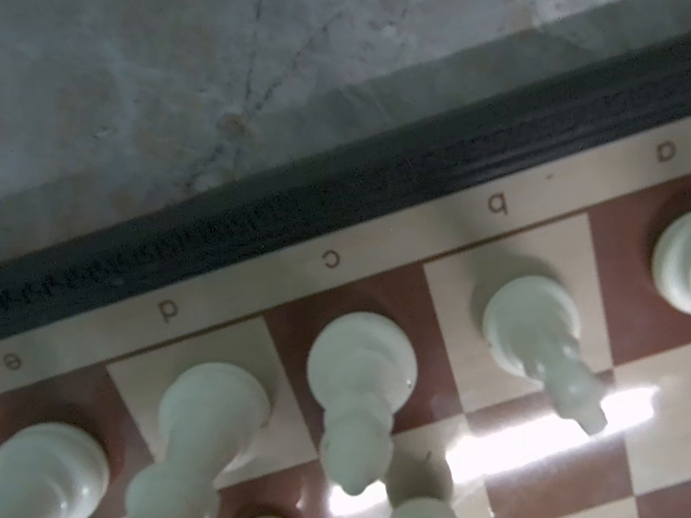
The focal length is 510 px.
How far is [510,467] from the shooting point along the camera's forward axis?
0.340 ft

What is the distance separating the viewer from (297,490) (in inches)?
4.26

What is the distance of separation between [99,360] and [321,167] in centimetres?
5.4

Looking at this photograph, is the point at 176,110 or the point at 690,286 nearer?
the point at 690,286

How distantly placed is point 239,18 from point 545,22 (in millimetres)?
56

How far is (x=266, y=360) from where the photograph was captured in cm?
10.1

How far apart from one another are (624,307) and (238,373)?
0.074 m

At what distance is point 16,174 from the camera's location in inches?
4.36

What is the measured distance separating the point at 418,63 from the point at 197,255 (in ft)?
0.172

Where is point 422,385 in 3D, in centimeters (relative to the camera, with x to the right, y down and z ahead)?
(1.6, 2.3, 10.0)

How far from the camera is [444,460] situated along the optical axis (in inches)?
4.10

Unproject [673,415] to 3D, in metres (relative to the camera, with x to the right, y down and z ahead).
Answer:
(0.069, 0.031, 0.098)

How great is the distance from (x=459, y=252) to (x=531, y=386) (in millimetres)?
31

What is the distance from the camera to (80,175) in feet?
0.360

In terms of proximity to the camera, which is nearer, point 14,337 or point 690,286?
point 690,286

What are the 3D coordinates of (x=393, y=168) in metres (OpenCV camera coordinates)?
(0.009, -0.014, 0.090)

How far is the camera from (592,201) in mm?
89

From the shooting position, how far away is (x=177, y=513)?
7.3 cm

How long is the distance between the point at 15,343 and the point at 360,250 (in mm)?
65

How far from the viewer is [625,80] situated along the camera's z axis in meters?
0.083
